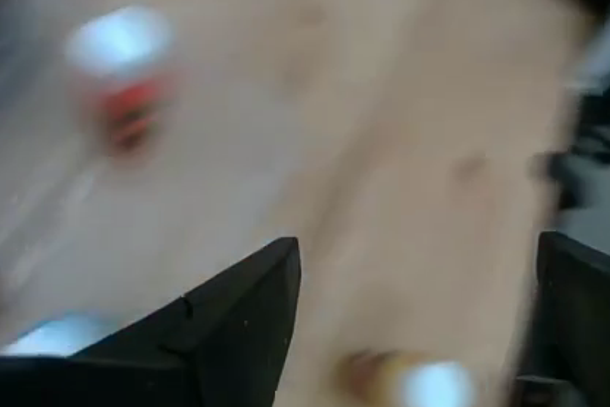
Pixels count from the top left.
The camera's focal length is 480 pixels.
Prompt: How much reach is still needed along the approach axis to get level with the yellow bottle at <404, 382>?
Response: 3.6 in

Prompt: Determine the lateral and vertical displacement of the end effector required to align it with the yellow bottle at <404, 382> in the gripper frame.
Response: 0.2 in to the right and 5.1 in down

